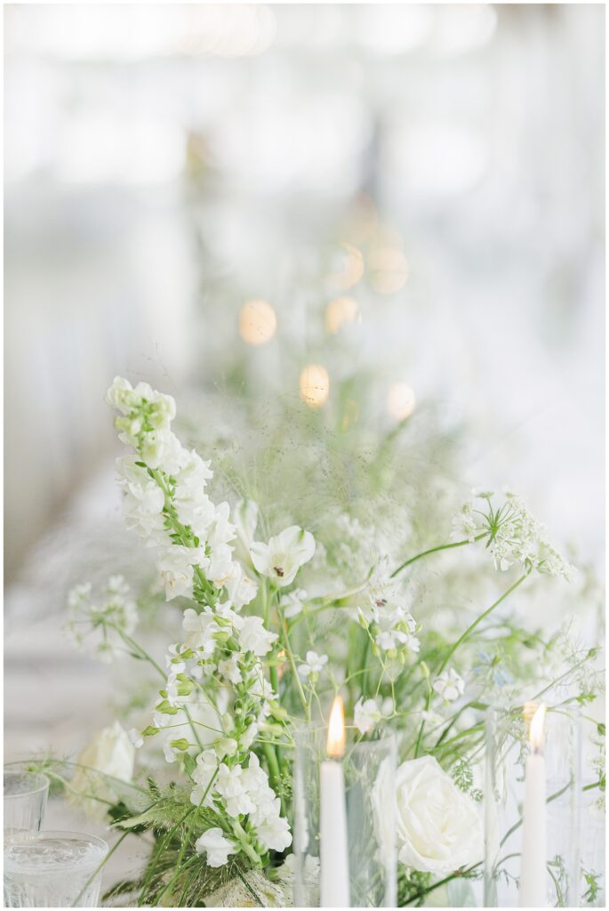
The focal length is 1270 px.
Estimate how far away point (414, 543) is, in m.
1.020
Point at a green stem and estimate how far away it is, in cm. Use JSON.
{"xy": [461, 640], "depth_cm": 93.2}
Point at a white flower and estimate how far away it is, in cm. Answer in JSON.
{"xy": [434, 819], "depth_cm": 89.3}
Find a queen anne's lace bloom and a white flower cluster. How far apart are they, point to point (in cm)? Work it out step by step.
Queen anne's lace bloom: at (509, 534), depth ~ 88.5 cm
White flower cluster: at (208, 626), depth ~ 85.8 cm
Gap across the image ~ 21.7 cm
Depth gap = 88.5 - 85.8 = 2.7 cm
Total distance = sqrt(gap across the image**2 + depth gap**2) = sqrt(21.7**2 + 2.7**2) = 21.9 cm
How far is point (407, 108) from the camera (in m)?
1.215
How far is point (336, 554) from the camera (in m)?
0.998
